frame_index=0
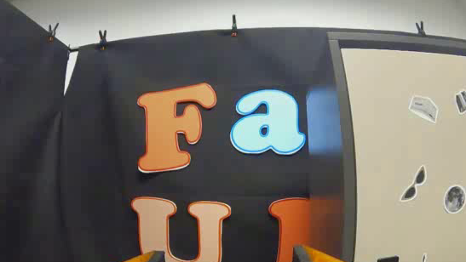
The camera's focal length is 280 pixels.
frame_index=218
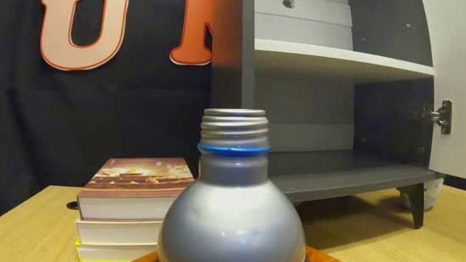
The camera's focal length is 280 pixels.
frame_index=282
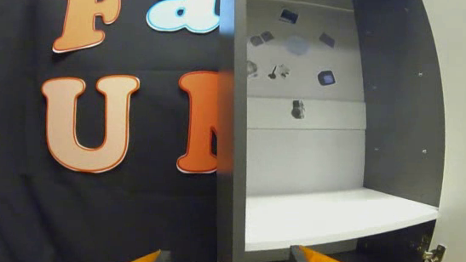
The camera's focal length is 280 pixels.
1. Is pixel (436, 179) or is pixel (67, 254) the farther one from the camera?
Pixel (67, 254)
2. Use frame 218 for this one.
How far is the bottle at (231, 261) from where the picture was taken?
8.5cm
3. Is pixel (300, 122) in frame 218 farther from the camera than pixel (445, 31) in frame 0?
Nope
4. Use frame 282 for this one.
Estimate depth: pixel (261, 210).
44.4cm
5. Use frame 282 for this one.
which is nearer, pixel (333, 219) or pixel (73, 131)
Pixel (333, 219)
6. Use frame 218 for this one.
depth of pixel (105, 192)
32.6cm
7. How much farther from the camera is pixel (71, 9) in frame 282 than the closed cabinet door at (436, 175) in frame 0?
36.8cm
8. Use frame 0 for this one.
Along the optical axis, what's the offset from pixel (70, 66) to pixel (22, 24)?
-32.3cm
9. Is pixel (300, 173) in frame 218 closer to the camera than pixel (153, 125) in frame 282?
Yep
